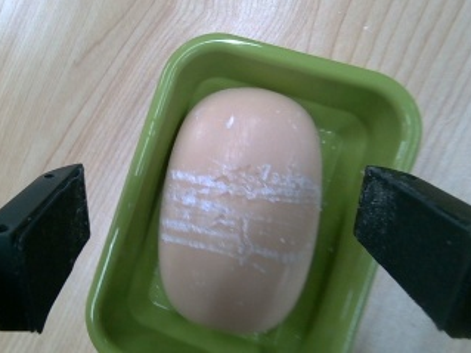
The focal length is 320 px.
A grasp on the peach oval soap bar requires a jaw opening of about 5.8 centimetres.
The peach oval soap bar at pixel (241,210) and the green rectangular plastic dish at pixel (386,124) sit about 6.3 centimetres from each other.
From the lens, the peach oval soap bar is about 11.3 centimetres away.
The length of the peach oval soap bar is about 9.3 centimetres.
